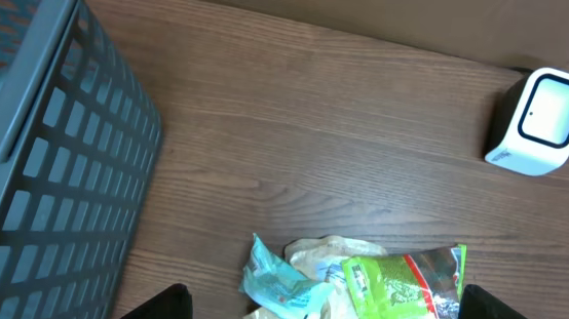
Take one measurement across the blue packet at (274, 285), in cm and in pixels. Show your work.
Real span ≈ 10.5 cm
Edge pixels: (245, 266), (319, 315)
Span in pixels = √((319 − 245)² + (315 − 266)²) = 89 px
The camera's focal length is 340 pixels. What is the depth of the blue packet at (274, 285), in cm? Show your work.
Distance from the camera = focal length × real span ÷ span in pixels = 340 × 10.5 ÷ 89 = 40.1 cm
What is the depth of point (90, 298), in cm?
33.9
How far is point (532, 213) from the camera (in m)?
0.48
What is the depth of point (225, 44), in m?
0.49
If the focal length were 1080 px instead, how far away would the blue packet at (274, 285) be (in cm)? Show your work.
Distance from the camera = focal length × real span ÷ span in pixels = 1080 × 10.5 ÷ 89 = 127.4 cm
